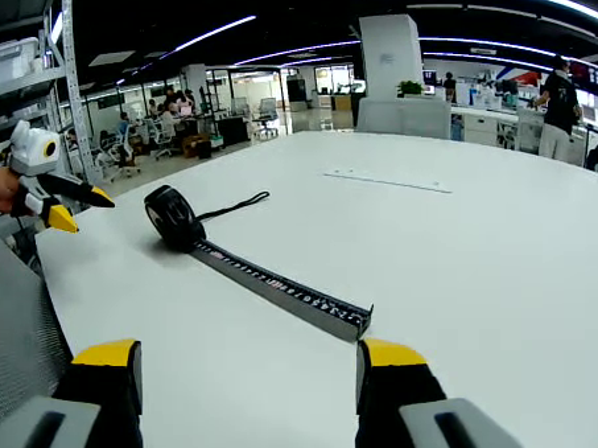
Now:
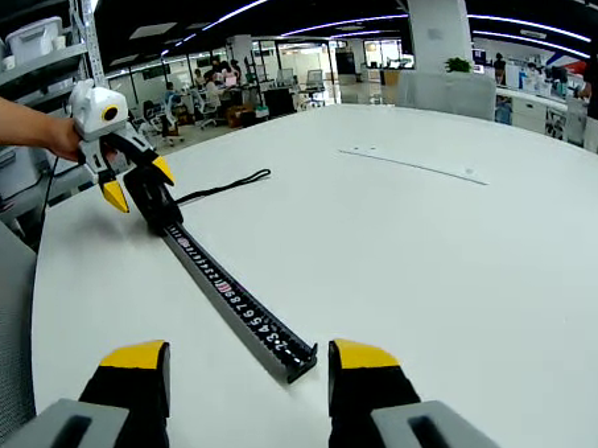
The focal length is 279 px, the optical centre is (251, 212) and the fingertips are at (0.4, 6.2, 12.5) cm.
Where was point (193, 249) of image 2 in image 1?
[230, 259]
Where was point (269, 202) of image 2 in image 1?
[272, 221]
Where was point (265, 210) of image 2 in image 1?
[271, 228]
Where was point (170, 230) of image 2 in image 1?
[198, 246]
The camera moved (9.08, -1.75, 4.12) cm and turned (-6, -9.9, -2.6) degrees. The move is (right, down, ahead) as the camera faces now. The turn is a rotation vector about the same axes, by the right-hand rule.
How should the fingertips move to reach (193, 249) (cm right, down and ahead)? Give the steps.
In image 1: (230, 259)
Lens distortion: small
Without the rotation = (230, 259) rotated by (6, 9.9, 2.6) degrees = (277, 229)
Parallax in x = 277 - 193 = 84 px
Pixels from centre = 277 - 251 = 26 px
Depth = (focal length · move right - pixels from centre · move ahead) / parallax = (279 · 9.08 - 26 · 4.12) / 84 = (2533.32 - 107.12) / 84 = 2426.2 / 84 = 28.9 cm
Right of the camera ≈ -6.2 cm
Down from the camera ≈ 3.8 cm
Offset = (right, down, depth) - fingertips = (-6.2, 3.8, 28.9) - (0.4, 6.2, 12.5) = (-6.6, -2.4, 16.4) cm
Would closing now pinch that exact spot? no
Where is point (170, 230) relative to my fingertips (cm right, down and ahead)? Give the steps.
In image 1: (198, 246)
Lens distortion: small
Without the rotation = (198, 246) rotated by (6, 9.9, 2.6) degrees = (246, 215)
Parallax in x = 246 - 170 = 76 px
Pixels from centre = 246 - 251 = -5 px
Depth = (focal length · move right - pixels from centre · move ahead) / parallax = (279 · 9.08 - (-5) · 4.12) / 76 = (2533.32 - (-20.6)) / 76 = 2553.92 / 76 = 33.6 cm
Right of the camera ≈ -10.0 cm
Down from the camera ≈ 2.2 cm
Offset = (right, down, depth) - fingertips = (-10.0, 2.2, 33.6) - (0.4, 6.2, 12.5) = (-10.4, -4.0, 21.1) cm
Would closing now pinch that exact spot? no
